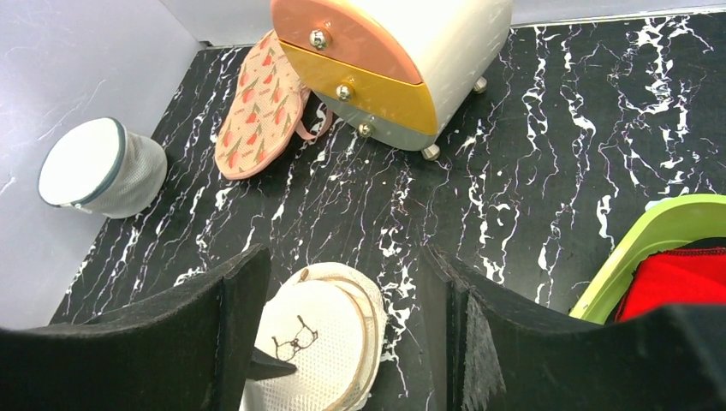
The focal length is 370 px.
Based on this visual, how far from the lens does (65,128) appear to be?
0.662 m

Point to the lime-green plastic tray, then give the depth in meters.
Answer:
(651, 227), 0.328 meters

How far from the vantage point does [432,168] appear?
0.513 metres

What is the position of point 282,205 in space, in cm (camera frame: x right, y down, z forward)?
(-12.4, -0.7, 57.4)

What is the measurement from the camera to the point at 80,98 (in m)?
0.677

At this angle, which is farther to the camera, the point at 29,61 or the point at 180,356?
the point at 29,61

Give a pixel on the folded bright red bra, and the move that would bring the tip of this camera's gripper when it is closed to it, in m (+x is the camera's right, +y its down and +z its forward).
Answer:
[681,279], offset (0.289, 0.045, 0.175)

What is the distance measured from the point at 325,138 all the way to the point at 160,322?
549mm

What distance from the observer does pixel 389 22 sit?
32.3 centimetres

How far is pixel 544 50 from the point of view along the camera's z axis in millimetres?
530

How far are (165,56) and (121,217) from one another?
0.376 metres

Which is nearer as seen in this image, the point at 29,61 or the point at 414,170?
the point at 414,170

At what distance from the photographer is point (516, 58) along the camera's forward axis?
541mm

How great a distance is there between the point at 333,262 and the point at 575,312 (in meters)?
0.276

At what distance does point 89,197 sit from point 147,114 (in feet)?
0.931

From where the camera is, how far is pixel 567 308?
1.272ft

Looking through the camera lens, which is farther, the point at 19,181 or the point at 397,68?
the point at 19,181

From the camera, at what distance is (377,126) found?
0.490 metres

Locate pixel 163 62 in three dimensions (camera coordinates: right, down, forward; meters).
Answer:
(-0.439, -0.323, 0.806)
